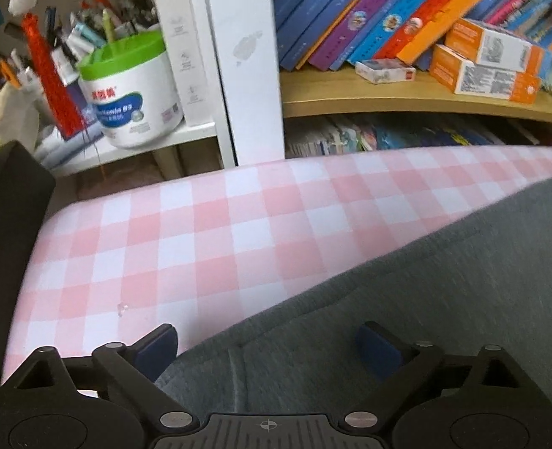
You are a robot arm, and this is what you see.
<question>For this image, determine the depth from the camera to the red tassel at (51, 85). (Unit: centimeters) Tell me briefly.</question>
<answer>18.8 cm.</answer>
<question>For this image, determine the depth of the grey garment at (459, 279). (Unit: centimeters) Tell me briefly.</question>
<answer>16.6 cm.</answer>
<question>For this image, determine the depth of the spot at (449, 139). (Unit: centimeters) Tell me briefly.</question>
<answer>36.0 cm.</answer>
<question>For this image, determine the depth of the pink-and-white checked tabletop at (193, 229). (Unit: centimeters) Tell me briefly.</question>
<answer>21.3 cm.</answer>
